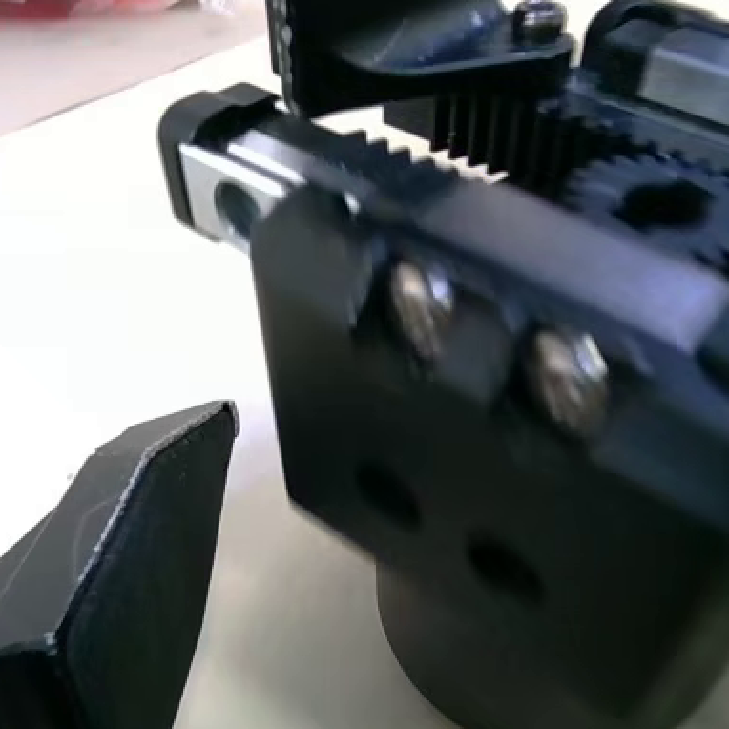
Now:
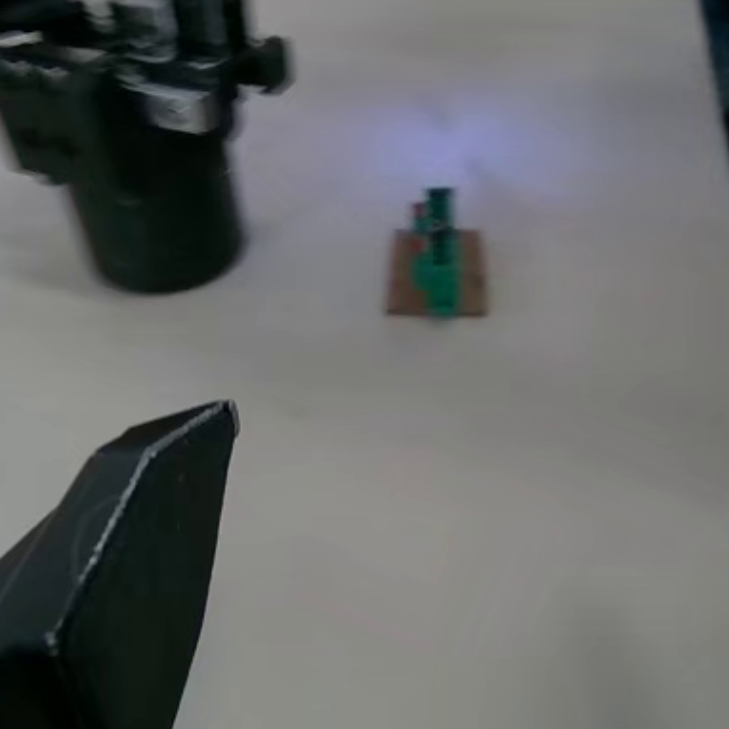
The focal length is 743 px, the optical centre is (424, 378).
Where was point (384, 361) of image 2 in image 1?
out of view
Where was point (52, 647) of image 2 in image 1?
on the gripper
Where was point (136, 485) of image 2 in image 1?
on the gripper
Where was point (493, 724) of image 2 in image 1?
out of view
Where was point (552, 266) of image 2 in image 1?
out of view
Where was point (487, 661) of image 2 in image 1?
out of view
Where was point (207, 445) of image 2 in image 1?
on the gripper
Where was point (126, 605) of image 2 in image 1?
on the gripper
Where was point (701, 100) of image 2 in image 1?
out of view
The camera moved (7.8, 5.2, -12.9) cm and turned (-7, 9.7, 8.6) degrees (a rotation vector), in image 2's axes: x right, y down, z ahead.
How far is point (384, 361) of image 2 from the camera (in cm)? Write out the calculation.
In image 1: out of view, so can't triangulate
Depth ~ 19.5 cm
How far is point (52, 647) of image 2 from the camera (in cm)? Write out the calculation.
In image 1: it moves with the camera, so can't triangulate
Depth ~ 5.7 cm
